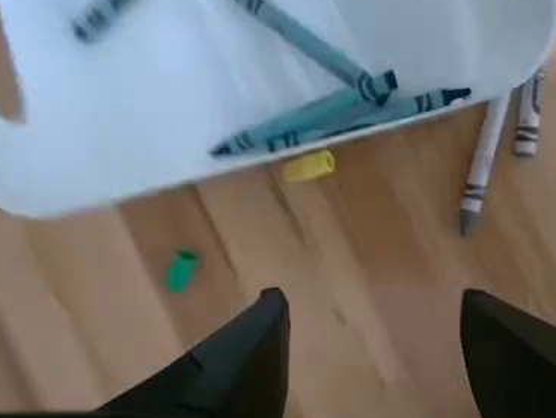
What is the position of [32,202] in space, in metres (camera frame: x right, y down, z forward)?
(-0.088, -0.002, 0.189)

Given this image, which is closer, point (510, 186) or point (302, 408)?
point (510, 186)

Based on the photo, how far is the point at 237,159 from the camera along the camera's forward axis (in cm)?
23.0

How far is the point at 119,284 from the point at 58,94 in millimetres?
97

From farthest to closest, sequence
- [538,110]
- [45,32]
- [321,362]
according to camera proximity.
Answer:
[45,32] > [321,362] > [538,110]

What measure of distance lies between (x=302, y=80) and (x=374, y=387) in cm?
14.8

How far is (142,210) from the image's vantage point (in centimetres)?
25.3

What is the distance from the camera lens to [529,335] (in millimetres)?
76

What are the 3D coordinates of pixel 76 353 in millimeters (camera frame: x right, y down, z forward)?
(-105, 77, 268)

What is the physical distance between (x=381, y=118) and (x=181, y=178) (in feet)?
0.316

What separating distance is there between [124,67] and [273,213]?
0.331 ft

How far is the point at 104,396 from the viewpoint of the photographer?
265 millimetres

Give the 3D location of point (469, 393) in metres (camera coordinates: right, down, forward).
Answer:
(0.089, 0.086, 0.217)

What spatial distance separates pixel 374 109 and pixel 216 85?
0.075 meters

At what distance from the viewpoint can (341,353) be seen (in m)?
0.231

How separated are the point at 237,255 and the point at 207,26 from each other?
0.356 ft

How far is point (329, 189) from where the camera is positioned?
0.229 meters

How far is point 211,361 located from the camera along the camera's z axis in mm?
71

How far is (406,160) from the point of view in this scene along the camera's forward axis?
0.219 metres

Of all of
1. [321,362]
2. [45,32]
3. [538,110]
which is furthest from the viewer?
[45,32]

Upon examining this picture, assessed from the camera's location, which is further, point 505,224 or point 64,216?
point 64,216

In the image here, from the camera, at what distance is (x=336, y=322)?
231 mm

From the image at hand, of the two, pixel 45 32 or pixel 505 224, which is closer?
pixel 505 224
